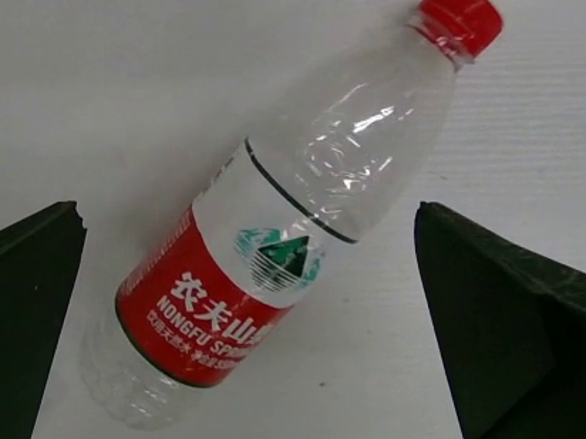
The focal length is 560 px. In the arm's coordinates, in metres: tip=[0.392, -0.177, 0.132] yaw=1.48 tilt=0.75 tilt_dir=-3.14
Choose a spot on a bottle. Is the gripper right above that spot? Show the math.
Bottle: at (317, 172)
Spot straight below the gripper: (265, 173)
Gap right in the picture ≈ 0.019 m
Gap up in the picture ≈ 0.001 m
Picture right, in the arm's axes = (cos(yaw), sin(yaw)) = (cos(1.48), sin(1.48)) = (0.091, 0.996)
Picture up, in the arm's axes = (-sin(yaw), cos(yaw)) = (-0.996, 0.091)
Move = gap right · picture right + gap up · picture up = 0.019 · (0.091, 0.996) + 0.001 · (-0.996, 0.091) = (0.001, 0.019) m
New position = tip + move = (0.392, -0.177) + (0.001, 0.019) = (0.393, -0.158) m
Length of the move = √(0.001² + 0.019²) = 0.019 m
Lined up (within 0.02 m)? 0.019 < 0.02, so yes
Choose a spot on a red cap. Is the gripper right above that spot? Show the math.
Red cap: at (467, 16)
Spot straight below the gripper: (265, 173)
Gap right in the picture ≈ 0.074 m
Gap up in the picture ≈ 0.057 m
Picture right, in the arm's axes = (cos(yaw), sin(yaw)) = (cos(1.48), sin(1.48)) = (0.091, 0.996)
Picture up, in the arm's axes = (-sin(yaw), cos(yaw)) = (-0.996, 0.091)
Move = gap right · picture right + gap up · picture up = 0.074 · (0.091, 0.996) + 0.057 · (-0.996, 0.091) = (-0.050, 0.079) m
New position = tip + move = (0.392, -0.177) + (-0.050, 0.079) = (0.342, -0.098) m
Length of the move = √((-0.050)² + 0.079²) = 0.093 m
Lined up (within 0.02 m)? 0.093 ≥ 0.02, so no
